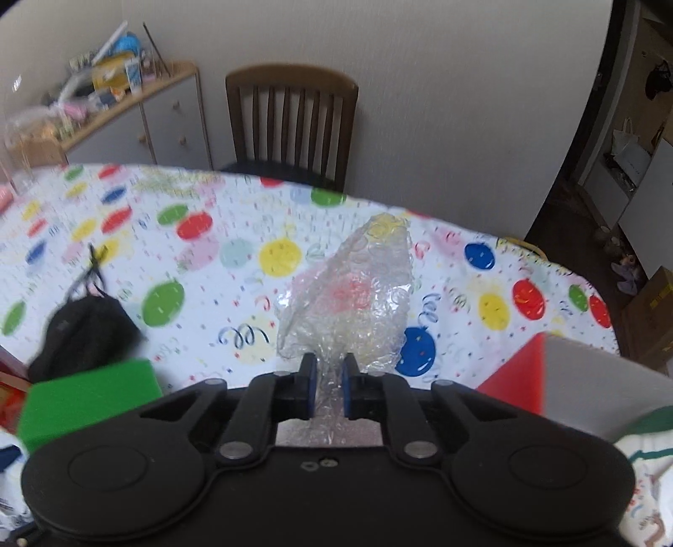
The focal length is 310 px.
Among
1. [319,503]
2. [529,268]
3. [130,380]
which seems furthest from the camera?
[529,268]

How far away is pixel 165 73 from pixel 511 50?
1084 mm

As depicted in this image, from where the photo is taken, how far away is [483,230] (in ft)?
3.63

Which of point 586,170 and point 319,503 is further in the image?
point 586,170

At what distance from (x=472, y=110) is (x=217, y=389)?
101.5 cm

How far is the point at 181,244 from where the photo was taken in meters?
0.31

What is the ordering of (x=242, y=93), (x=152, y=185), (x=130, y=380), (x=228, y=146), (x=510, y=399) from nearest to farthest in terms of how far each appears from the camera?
1. (x=510, y=399)
2. (x=130, y=380)
3. (x=152, y=185)
4. (x=242, y=93)
5. (x=228, y=146)

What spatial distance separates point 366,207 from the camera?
360 millimetres

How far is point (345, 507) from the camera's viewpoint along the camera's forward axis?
0.137ft

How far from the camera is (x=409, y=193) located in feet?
3.52

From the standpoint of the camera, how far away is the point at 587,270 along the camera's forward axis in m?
1.44

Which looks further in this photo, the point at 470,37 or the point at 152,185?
the point at 470,37

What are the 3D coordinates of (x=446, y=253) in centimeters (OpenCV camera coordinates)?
(12.5, -3.7, 31.9)

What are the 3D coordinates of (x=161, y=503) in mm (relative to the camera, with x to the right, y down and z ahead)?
(-28, 35, 36)

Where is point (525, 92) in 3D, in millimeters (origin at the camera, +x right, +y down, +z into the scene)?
(592, -589, 672)

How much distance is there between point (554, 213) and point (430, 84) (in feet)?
5.44

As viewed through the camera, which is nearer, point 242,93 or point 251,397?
point 251,397

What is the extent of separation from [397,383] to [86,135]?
0.81 meters

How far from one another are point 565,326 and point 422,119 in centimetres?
81.7

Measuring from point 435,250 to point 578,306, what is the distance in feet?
0.64

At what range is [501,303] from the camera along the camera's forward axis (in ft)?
0.92

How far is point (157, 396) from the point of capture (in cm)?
16.9

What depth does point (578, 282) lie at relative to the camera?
0.31 m
